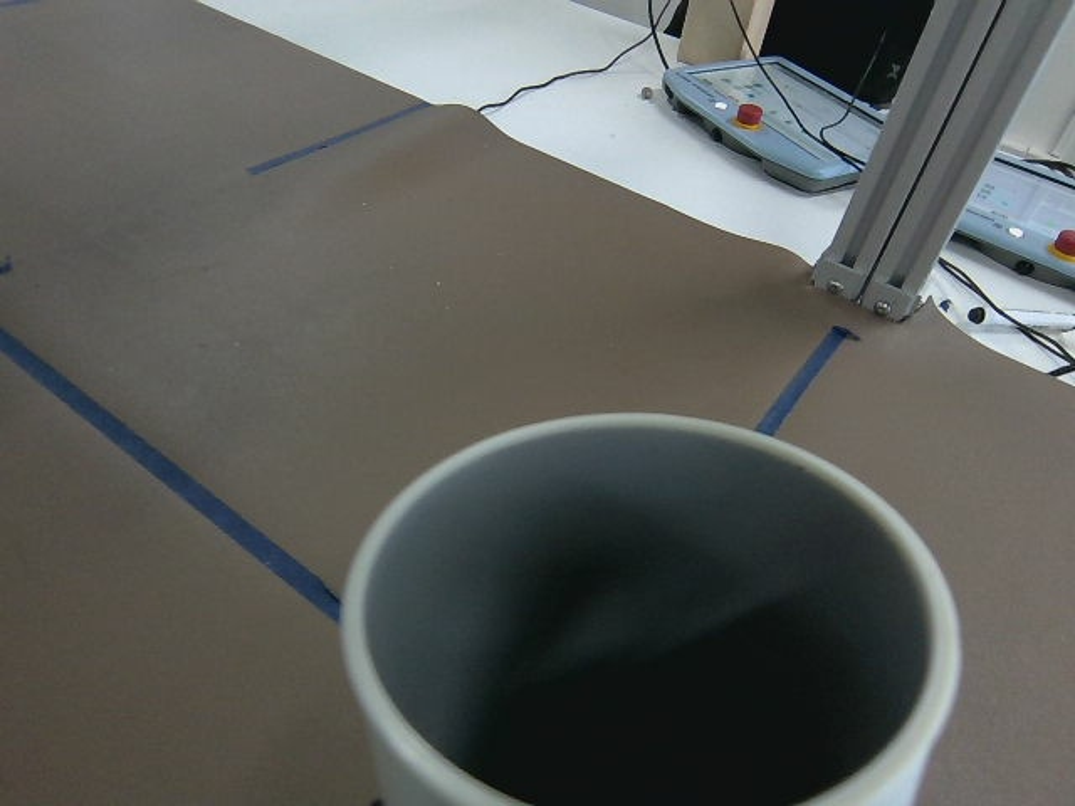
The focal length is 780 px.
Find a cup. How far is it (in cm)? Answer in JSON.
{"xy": [610, 608], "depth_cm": 15.4}
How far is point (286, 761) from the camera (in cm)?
26.9
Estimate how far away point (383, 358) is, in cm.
42.8
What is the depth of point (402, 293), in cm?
47.3
